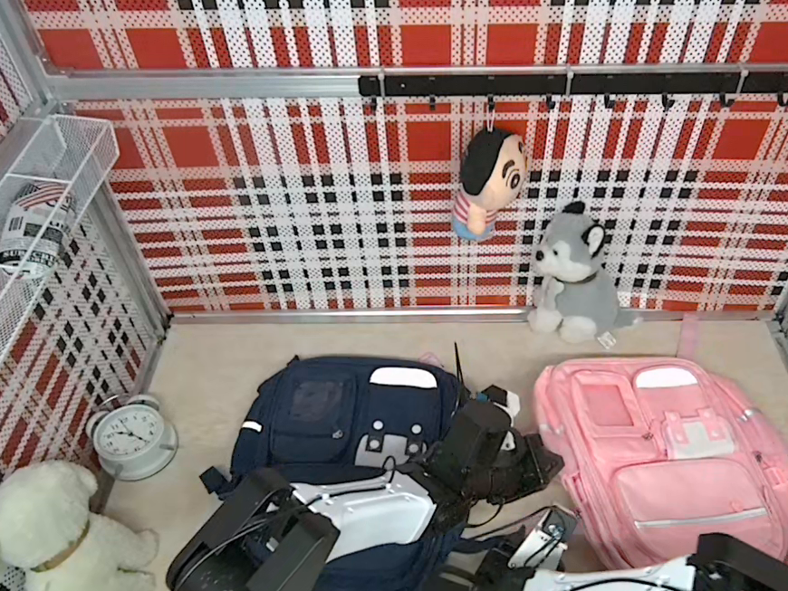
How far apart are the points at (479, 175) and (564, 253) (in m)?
0.235
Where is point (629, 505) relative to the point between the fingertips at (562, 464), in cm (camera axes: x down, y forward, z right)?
5.2, -1.7, 8.7
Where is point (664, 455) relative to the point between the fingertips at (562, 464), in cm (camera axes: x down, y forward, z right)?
-0.5, 6.5, 15.9
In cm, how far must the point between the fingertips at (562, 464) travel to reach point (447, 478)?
22.2
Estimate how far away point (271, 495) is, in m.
0.533
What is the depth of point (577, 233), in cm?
107.1
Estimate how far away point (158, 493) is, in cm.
102.1
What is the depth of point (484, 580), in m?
0.797
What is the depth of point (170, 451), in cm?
103.0
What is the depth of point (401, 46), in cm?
89.5
